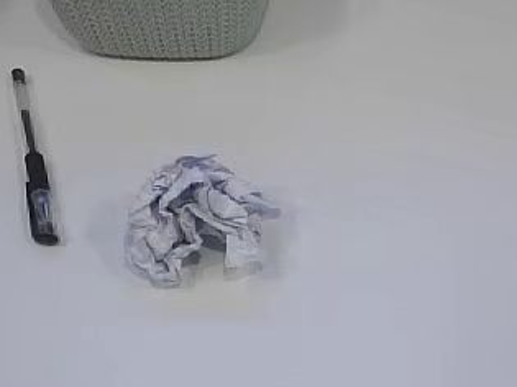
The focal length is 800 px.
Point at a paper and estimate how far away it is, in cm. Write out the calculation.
Position in the image: (194, 205)
Edges: (142, 190), (254, 271)
Span in pixels = sqrt((254 - 142)**2 + (271 - 190)**2) = 138 px
Real span ~ 7.0 cm
Depth = focal length * real span / span in pixels = 800 * 7.0 / 138 = 40.6 cm
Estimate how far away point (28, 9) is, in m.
0.56
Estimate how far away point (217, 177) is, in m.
0.41
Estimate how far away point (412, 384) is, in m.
0.38
